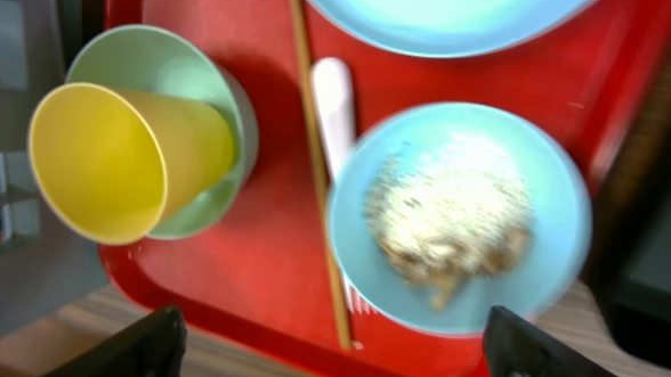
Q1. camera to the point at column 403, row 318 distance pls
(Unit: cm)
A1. Around 19.9 cm.

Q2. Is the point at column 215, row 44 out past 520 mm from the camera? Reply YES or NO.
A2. NO.

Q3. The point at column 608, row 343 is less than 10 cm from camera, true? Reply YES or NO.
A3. NO.

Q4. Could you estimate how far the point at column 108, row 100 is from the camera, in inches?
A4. Around 7.1 in.

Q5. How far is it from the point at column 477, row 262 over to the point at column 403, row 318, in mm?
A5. Around 52 mm.

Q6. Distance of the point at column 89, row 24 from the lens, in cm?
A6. Around 23.7 cm.

